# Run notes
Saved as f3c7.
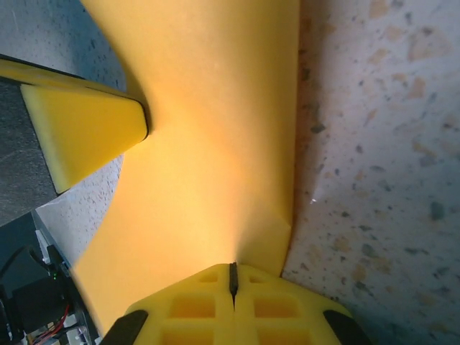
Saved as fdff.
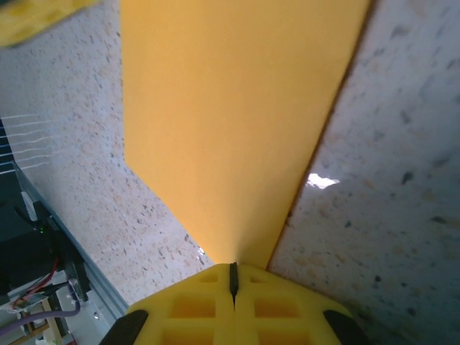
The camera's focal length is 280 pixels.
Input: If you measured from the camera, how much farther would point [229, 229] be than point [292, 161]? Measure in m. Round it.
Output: 0.03 m
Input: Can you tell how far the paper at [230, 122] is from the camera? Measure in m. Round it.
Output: 0.08 m
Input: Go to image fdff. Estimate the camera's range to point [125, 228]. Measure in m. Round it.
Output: 0.18 m
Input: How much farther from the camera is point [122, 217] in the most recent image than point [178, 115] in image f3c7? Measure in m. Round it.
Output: 0.08 m
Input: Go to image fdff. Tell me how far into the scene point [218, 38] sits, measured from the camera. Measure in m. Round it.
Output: 0.08 m
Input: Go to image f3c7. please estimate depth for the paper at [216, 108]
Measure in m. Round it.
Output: 0.08 m
